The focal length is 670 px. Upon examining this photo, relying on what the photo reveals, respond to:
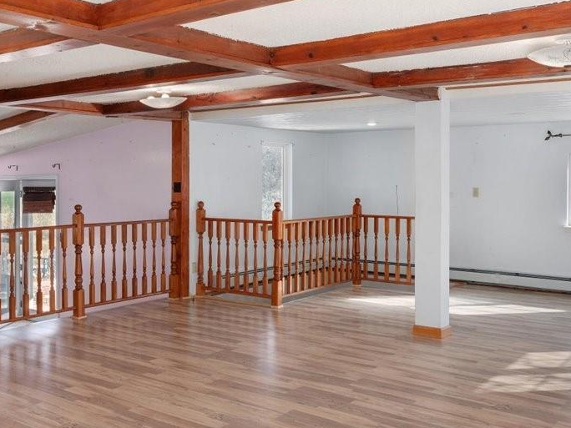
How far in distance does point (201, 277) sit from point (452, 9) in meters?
5.16

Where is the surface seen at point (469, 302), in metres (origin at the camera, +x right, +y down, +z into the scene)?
(2.02, 0.99, 7.67)

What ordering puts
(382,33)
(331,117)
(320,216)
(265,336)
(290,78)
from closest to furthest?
(382,33) → (290,78) → (265,336) → (331,117) → (320,216)

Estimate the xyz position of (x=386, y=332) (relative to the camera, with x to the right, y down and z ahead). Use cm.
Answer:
(88, 105, 605)

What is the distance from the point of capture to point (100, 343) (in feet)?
18.0

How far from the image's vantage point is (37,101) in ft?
19.1

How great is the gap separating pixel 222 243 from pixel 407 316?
2321 millimetres

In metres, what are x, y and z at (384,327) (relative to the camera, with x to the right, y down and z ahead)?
(0.89, 1.04, 6.26)

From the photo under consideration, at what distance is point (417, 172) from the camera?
19.4ft

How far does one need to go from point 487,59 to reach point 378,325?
2.64m

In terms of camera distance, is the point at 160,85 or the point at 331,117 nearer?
the point at 160,85

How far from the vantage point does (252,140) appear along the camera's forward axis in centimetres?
880

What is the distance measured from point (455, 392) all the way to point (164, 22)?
2918 mm

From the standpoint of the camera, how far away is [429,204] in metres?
5.86

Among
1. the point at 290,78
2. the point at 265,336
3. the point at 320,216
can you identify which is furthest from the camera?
the point at 320,216

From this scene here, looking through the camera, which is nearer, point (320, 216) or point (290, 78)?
point (290, 78)

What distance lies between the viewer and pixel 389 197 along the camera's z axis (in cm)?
980

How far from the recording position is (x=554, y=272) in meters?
8.40

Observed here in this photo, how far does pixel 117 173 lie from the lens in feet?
27.5

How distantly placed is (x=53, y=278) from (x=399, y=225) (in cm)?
432

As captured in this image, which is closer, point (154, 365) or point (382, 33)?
point (382, 33)

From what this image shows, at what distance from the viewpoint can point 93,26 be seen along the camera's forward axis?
3.08 metres

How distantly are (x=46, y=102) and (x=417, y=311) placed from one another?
3891 mm
